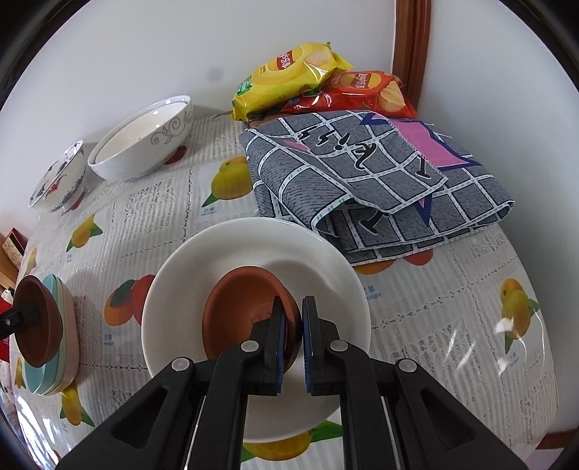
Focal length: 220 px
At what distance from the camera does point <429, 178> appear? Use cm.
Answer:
About 18.7 cm.
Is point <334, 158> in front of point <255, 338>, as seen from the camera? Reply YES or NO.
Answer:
NO.
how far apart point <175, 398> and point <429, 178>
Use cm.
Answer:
About 24.8 cm.
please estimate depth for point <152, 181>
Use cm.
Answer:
About 25.8 cm.
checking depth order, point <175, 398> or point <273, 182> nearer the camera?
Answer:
Point <175, 398>.
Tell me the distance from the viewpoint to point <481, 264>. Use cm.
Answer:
About 16.5 cm.
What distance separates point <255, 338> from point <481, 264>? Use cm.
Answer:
About 22.1 cm.
